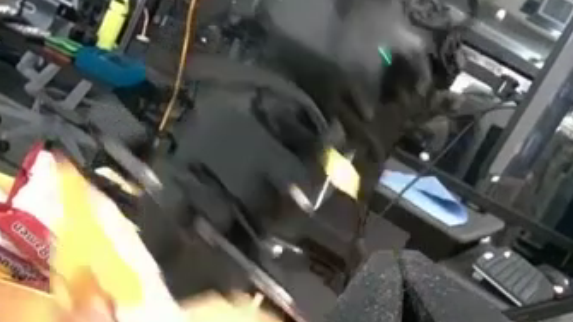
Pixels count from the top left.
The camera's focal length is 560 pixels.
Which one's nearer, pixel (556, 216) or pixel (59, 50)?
pixel (59, 50)
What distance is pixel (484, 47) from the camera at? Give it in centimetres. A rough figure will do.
350
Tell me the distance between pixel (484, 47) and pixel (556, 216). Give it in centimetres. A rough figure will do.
128
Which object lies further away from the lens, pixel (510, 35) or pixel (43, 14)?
pixel (510, 35)
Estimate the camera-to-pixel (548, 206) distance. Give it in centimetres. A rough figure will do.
368
